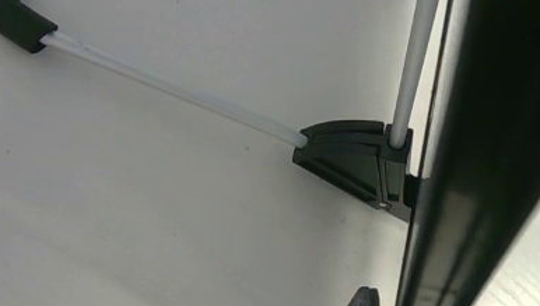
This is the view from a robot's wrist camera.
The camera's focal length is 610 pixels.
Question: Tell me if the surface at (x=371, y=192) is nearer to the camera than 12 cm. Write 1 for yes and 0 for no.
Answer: 0

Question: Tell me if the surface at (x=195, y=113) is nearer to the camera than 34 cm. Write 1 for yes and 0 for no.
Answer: 1

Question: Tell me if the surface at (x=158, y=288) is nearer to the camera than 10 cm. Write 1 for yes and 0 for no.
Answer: 0

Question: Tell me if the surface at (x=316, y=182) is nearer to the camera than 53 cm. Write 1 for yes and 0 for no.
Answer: 1

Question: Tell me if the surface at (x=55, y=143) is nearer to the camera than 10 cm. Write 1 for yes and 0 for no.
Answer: 0

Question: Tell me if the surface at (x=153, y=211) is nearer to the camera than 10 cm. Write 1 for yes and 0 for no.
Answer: 0

